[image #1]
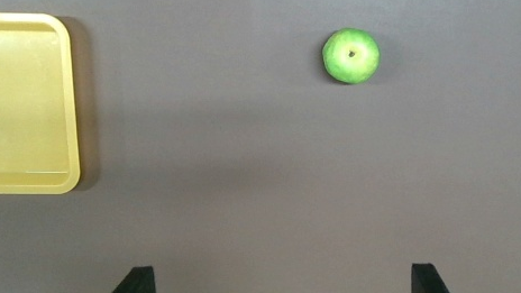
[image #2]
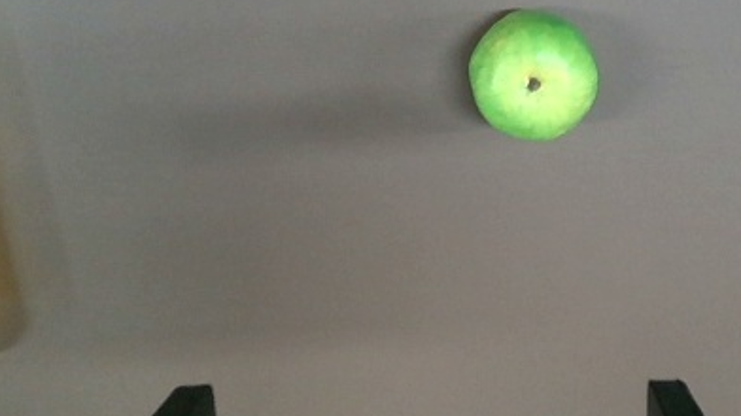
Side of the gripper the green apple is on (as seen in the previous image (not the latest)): right
